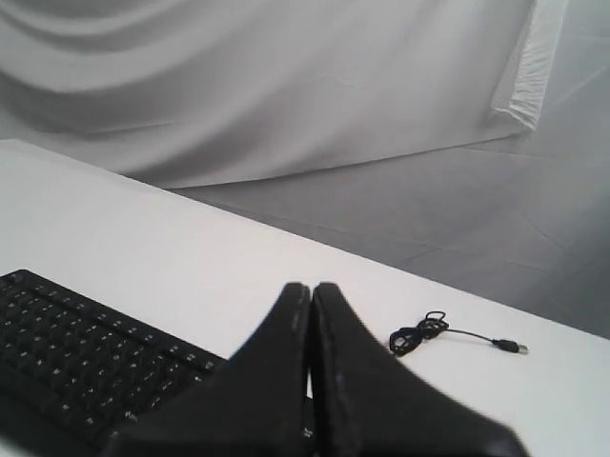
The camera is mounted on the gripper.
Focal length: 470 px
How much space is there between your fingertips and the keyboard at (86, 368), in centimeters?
Looks like 34 cm.
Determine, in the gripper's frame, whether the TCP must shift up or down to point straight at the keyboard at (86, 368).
Move the gripper down.
